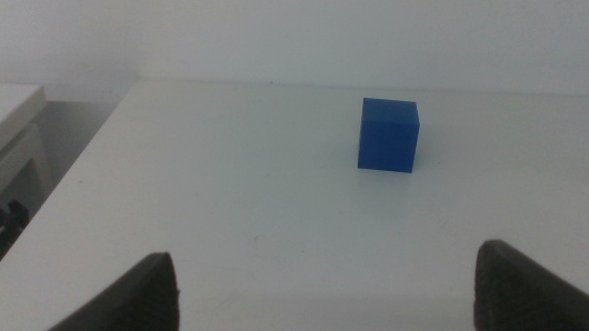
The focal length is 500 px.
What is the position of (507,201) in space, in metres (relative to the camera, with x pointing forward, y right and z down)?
(0.427, 0.184, 0.031)

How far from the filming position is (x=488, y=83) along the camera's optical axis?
2.046 ft

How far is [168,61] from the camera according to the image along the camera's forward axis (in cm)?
63.6

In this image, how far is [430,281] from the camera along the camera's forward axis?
34.7 centimetres

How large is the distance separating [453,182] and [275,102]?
241 millimetres

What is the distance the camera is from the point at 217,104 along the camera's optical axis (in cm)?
59.2

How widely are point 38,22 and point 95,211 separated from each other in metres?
0.327

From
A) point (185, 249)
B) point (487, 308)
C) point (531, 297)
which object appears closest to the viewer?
point (531, 297)

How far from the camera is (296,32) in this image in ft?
1.988

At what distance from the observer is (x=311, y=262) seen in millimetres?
363

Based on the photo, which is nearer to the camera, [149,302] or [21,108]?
[149,302]

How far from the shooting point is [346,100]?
607 mm

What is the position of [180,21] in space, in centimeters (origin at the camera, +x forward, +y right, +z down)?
(60.8, -13.6, -17.2)

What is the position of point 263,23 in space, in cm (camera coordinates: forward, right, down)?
(60.3, -3.6, -17.0)

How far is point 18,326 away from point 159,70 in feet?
1.286

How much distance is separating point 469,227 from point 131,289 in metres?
0.346

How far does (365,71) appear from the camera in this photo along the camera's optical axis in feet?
2.053

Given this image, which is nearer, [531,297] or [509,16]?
[531,297]

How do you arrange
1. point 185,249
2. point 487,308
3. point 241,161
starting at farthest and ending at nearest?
point 241,161, point 185,249, point 487,308

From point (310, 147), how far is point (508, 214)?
19.7cm

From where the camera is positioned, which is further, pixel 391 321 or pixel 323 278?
pixel 323 278

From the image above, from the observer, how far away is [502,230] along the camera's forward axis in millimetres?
393

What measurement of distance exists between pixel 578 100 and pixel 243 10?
1.394 feet
